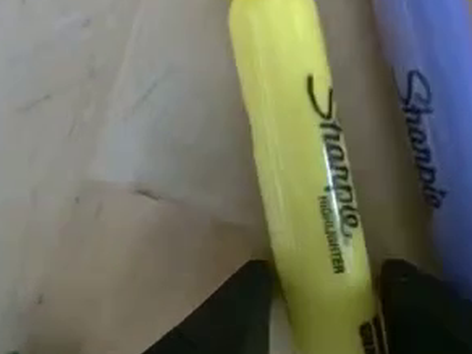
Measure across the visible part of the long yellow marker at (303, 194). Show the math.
True size ≈ 1.6 cm
Edges: (264, 203), (353, 185)
Size in pixels = sqrt((353 - 264)^2 + (203 - 185)^2) = 91 px
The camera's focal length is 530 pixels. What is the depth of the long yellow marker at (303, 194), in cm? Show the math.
Depth = focal length * true size / size in pixels = 530 * 1.6 / 91 = 9.3 cm
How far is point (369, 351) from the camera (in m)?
0.10
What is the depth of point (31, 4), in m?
0.11
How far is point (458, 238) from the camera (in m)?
0.10
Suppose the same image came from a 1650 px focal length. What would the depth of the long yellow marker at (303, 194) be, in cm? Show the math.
Depth = focal length * true size / size in pixels = 1650 * 1.6 / 91 = 29.0 cm
